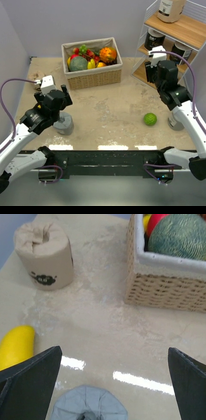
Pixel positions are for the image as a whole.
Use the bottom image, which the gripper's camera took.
(1) Horizontal alignment with the smooth yellow fruit @ 14,346 requires moving which way, left or right? Answer in JSON.
Solution: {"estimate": "left"}
(2) How far forward, along the gripper's axis, is the smooth yellow fruit @ 14,346 from the tips of the jaws, in centimetres? Answer in JSON.
Solution: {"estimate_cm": 11.4}
